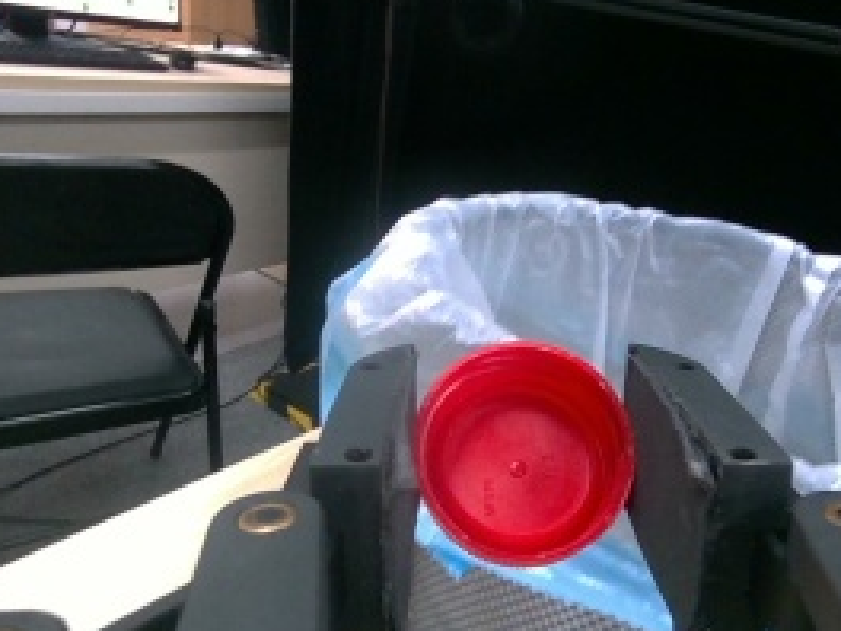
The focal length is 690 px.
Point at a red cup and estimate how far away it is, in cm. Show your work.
Location: (520, 454)
Endpoints: (525, 342), (525, 565)
Apparent span = 565 − 342 = 223 px
Real span ≈ 3.0 cm
Distance = focal length × real span / apparent span = 690 × 3.0 / 223 = 9.3 cm
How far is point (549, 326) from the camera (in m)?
0.36
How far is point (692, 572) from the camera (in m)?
0.08
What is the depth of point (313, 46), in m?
1.36
